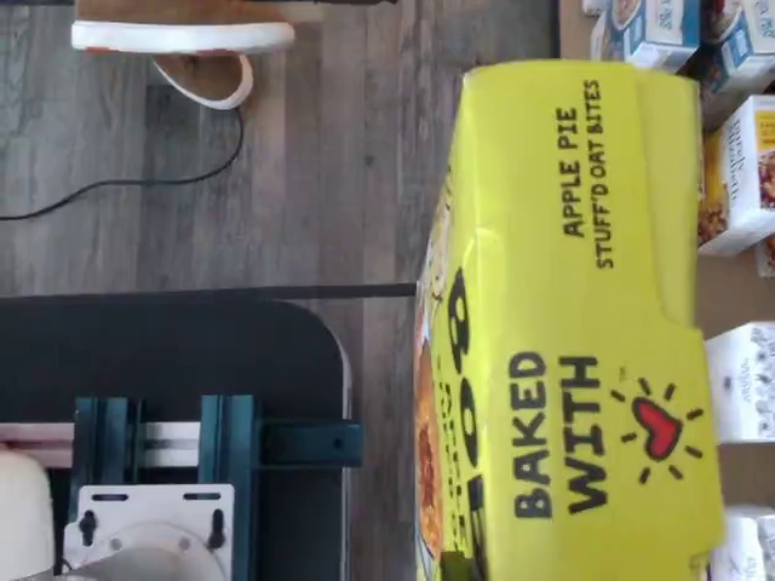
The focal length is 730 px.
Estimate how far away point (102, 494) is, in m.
0.610
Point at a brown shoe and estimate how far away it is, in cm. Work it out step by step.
Location: (219, 81)
Edge pixels: (170, 83), (252, 82)
Size in the image = √((252 − 170)² + (83 − 82)²) = 82 px
Real size ≈ 12.1 cm
Depth = focal length × real size / size in the image = 730 × 12.1 / 82 = 107.7 cm
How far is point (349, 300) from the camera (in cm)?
105.0
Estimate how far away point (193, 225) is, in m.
1.076
